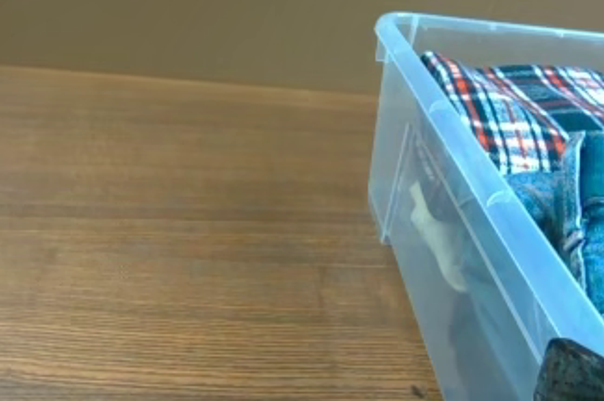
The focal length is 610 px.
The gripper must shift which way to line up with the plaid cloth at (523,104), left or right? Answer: right
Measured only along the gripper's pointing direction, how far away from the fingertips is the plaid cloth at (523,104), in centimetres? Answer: 23.8
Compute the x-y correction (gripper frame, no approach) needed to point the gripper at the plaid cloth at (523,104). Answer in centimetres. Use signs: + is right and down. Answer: 15.0, 4.8
